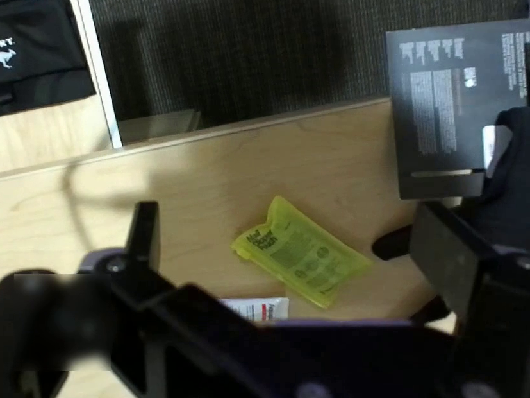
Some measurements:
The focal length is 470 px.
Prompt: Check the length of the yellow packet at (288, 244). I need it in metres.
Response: 0.080 metres

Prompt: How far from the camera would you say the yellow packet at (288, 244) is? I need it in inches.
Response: 14.6 inches

